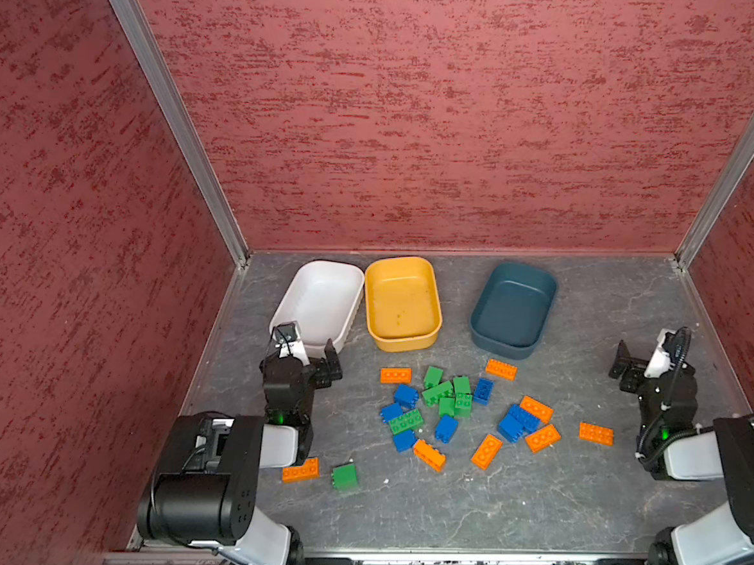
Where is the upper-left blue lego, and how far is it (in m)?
(405, 395), 0.959 m
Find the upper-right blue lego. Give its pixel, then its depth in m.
(485, 387), 0.972 m
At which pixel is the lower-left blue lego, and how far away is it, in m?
(402, 442), 0.909 m
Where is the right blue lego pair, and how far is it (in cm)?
(516, 422), 91.3 cm
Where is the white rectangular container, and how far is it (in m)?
(322, 297), 1.149 m
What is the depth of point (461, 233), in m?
1.225
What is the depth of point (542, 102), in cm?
93.9
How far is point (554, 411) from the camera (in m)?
0.956
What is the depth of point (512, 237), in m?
1.231
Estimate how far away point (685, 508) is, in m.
0.842
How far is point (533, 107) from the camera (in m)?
0.948
